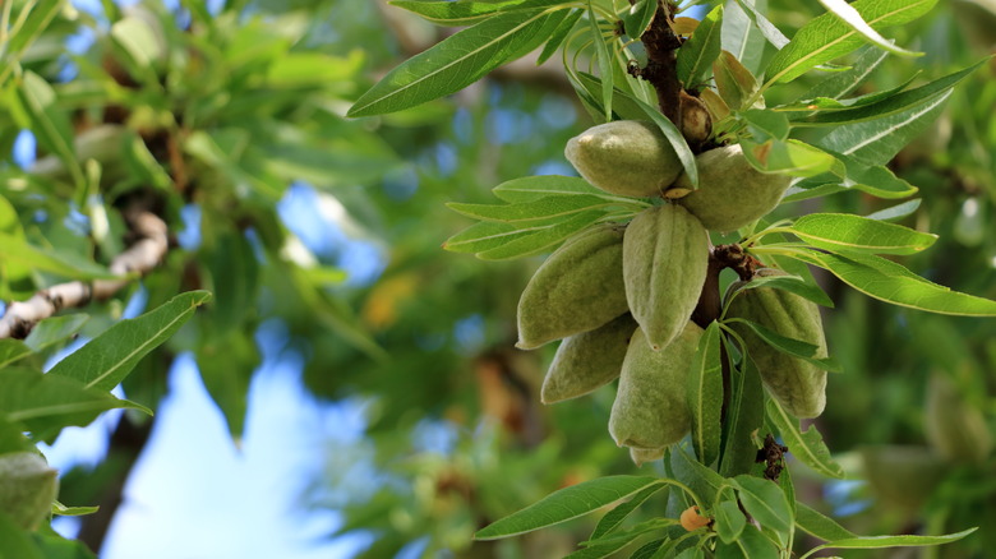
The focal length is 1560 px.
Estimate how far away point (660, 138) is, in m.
0.407
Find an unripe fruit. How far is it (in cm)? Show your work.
Location: (664, 269)
Endpoints: (658, 349), (668, 204)
Span in pixels = sqrt((668 - 658)^2 + (349 - 204)^2) = 145 px
True span ≈ 3.7 cm
Distance from the camera = focal length * true span / span in pixels = 1560 * 3.7 / 145 = 39.8 cm
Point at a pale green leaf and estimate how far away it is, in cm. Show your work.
Location: (456, 61)
Endpoints: (349, 115), (561, 15)
Span in pixels = sqrt((561 - 349)^2 + (115 - 15)^2) = 234 px
True span ≈ 6.5 cm
Distance from the camera = focal length * true span / span in pixels = 1560 * 6.5 / 234 = 43.3 cm
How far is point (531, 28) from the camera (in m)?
0.441
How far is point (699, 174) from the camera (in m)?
0.409
